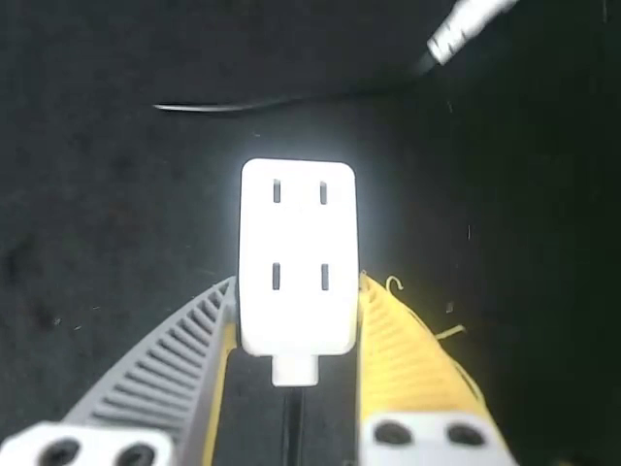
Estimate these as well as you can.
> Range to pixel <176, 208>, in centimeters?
Close to 21.2 centimeters.
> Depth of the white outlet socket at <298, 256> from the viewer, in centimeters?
Looks like 12.3 centimeters.
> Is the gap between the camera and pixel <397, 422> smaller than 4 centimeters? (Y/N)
N
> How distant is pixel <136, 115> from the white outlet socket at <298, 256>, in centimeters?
Roughly 12.6 centimeters.
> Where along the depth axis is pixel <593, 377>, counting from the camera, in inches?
It's roughly 8.5 inches from the lens.
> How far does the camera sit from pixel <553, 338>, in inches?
It's about 8.4 inches away.
